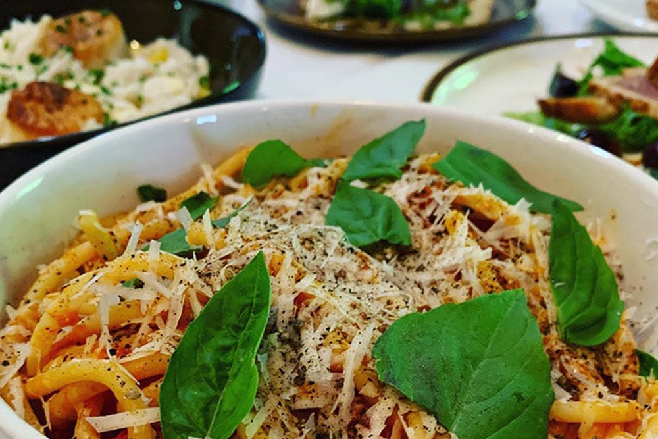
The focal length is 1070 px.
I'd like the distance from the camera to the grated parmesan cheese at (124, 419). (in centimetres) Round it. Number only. 27
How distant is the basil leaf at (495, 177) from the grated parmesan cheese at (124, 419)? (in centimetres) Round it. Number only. 14
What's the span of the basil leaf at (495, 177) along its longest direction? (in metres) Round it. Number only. 0.05
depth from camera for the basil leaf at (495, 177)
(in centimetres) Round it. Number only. 34
